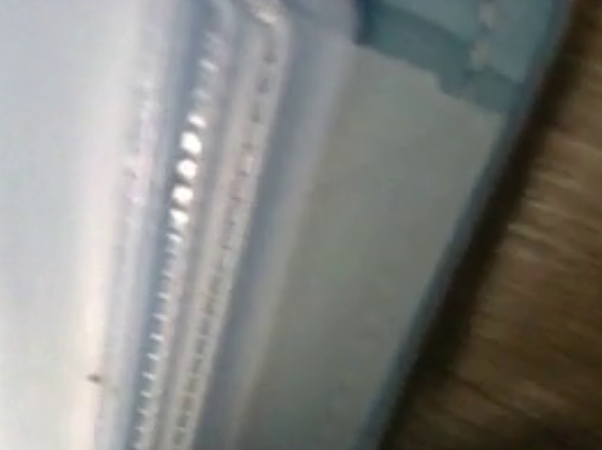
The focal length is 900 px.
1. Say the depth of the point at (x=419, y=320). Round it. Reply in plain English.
The point at (x=419, y=320) lies at roughly 7 centimetres from the camera.
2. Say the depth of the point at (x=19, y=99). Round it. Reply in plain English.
The point at (x=19, y=99) lies at roughly 7 centimetres from the camera.
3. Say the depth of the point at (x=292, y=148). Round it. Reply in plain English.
The point at (x=292, y=148) lies at roughly 6 centimetres from the camera.
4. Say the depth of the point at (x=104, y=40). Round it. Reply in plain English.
The point at (x=104, y=40) lies at roughly 6 centimetres from the camera.
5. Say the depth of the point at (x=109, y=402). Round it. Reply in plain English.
The point at (x=109, y=402) lies at roughly 8 centimetres from the camera.
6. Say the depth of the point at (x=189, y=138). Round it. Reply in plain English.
The point at (x=189, y=138) lies at roughly 6 centimetres from the camera.
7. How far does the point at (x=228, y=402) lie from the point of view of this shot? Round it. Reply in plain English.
Seen from the camera, the point at (x=228, y=402) lies at a depth of 8 centimetres.
